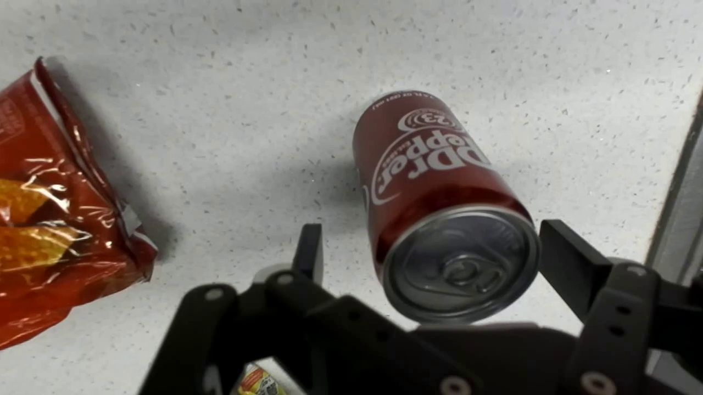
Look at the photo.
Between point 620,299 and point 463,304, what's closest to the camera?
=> point 620,299
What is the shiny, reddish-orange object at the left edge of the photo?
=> A bag of chips
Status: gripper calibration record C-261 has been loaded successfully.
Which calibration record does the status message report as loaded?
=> The status message reports that calibration record C-261 has been loaded.
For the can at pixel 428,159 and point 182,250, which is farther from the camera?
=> point 182,250
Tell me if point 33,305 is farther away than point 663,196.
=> no
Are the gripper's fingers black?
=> Yes, they are black.
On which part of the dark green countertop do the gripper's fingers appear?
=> The countertop is not dark green but white with small specks, and the gripper's fingers appear along the lower part of the view.
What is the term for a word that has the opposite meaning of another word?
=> A word with the opposite meaning of another word is called an antonym.
